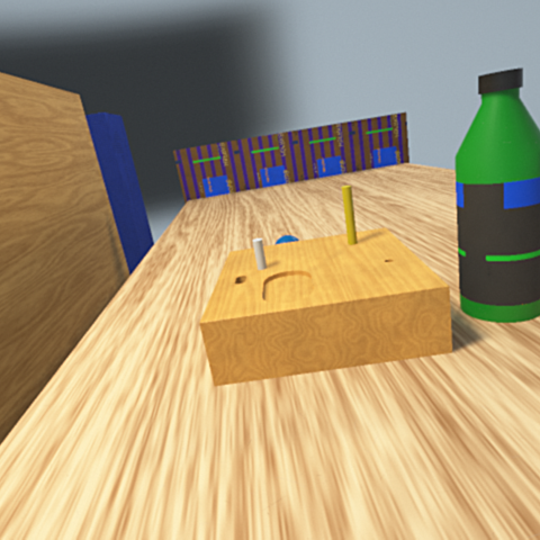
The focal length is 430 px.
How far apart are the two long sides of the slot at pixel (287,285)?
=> 0.041 metres.
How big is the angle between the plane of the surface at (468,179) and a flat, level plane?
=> 90°.
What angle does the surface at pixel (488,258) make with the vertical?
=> 0°.
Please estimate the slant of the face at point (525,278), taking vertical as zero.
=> 0°.
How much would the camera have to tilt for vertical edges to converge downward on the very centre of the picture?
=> 73°.
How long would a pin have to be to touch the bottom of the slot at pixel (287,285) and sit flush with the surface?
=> 0.004 metres.
